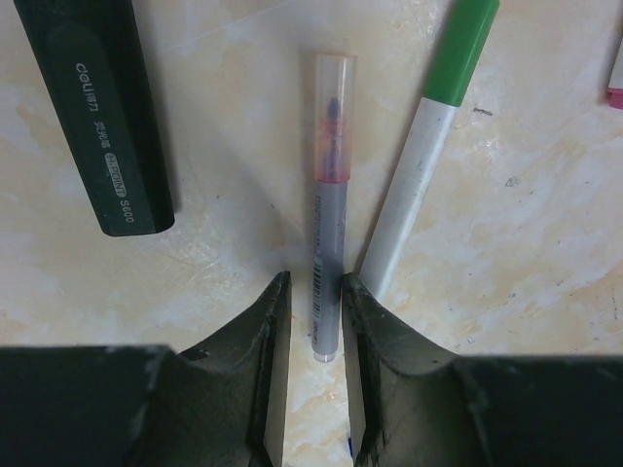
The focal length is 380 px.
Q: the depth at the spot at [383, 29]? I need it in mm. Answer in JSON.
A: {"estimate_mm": 114}
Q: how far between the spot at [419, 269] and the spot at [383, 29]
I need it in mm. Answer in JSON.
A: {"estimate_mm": 90}
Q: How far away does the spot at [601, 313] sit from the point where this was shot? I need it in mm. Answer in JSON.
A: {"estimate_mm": 178}
